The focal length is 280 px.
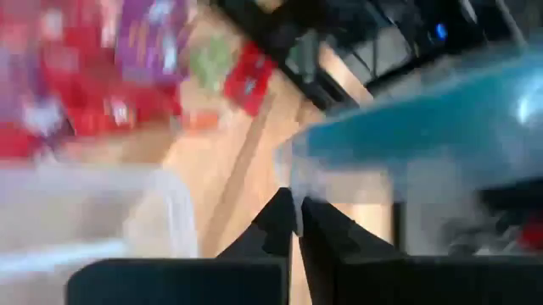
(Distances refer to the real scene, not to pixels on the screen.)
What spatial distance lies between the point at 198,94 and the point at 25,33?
150 mm

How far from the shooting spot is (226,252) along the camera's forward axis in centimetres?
5.9

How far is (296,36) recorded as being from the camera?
0.40 meters

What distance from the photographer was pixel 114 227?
216 mm

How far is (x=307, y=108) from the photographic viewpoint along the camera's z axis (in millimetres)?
446

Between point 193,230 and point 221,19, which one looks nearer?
point 193,230

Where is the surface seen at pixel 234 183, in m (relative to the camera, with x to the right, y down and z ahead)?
(-0.041, 0.033, 0.308)

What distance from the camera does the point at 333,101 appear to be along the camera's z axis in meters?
0.45

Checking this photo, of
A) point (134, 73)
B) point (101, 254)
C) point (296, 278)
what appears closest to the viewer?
point (101, 254)

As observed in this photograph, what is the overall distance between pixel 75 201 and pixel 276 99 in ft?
0.90

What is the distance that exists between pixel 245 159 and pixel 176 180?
92mm

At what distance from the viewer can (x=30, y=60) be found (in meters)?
0.20

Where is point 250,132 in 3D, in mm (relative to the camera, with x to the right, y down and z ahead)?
(-26, -27, 349)

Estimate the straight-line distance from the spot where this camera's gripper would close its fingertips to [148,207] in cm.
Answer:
17.6

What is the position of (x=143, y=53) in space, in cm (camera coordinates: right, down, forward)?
(-12.2, -9.6, 26.3)

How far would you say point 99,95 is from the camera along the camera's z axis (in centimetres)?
22.4

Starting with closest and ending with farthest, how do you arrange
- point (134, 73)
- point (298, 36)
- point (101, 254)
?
point (101, 254), point (134, 73), point (298, 36)

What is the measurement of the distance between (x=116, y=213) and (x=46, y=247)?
48 millimetres

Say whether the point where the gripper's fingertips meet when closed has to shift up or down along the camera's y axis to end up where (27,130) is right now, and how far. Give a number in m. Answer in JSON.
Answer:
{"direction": "up", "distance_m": 0.035}

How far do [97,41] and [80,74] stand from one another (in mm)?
38

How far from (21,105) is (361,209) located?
1.484ft

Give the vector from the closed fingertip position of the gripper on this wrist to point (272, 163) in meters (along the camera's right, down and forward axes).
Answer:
(-0.008, -0.005, 0.248)

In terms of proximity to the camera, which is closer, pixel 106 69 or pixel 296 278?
pixel 106 69

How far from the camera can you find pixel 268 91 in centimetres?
39.5

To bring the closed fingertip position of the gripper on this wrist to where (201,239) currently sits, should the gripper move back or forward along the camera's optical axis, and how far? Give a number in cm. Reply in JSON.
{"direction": "forward", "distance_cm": 15.3}

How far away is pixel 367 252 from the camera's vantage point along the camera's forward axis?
0.06 metres

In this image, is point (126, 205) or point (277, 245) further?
point (126, 205)
